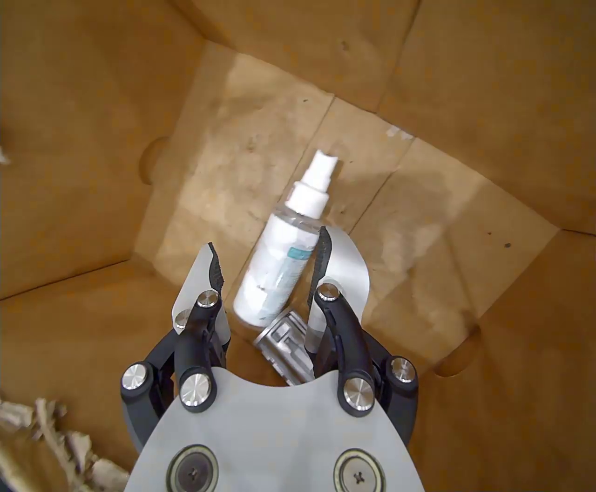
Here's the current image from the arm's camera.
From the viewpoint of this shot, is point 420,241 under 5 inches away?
Nope
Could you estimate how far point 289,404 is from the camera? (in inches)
Approximately 2.4 inches
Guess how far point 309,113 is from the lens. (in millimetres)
Approximately 168 millimetres
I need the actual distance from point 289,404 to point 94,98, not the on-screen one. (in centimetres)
Approximately 19.6 centimetres
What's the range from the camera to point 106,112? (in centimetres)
Approximately 14.7 centimetres
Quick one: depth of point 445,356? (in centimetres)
Approximately 17.1 centimetres
